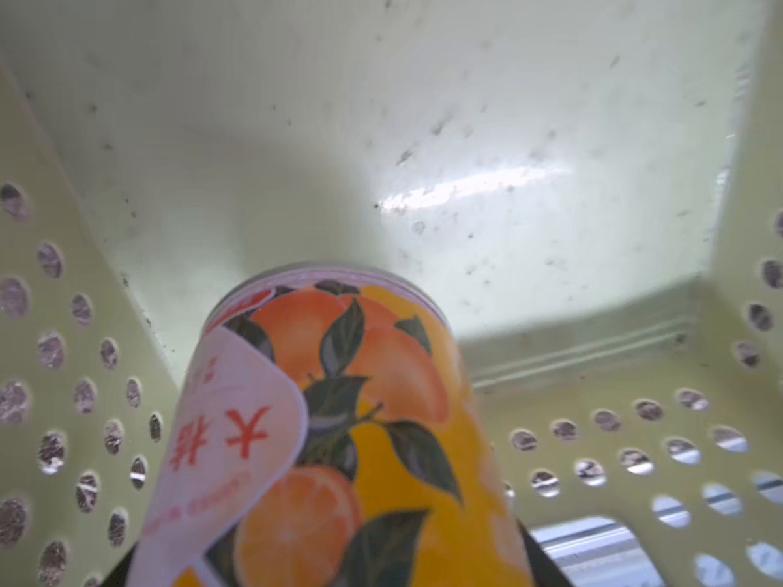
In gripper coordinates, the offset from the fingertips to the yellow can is 1 millimetre to the left, 38 millimetres up and 17 millimetres back.
